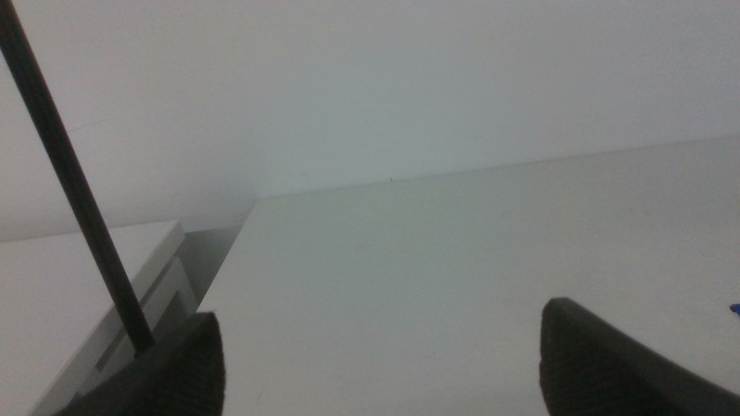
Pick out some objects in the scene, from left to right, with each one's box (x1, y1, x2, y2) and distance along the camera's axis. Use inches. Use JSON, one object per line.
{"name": "black pole", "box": [0, 0, 154, 352], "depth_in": 14.5}
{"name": "white drawer cabinet", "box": [0, 221, 195, 415], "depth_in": 17.8}

